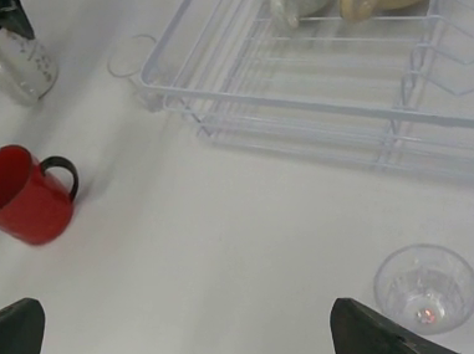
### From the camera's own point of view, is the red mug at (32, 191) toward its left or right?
left

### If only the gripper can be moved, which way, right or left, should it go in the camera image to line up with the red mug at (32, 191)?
left

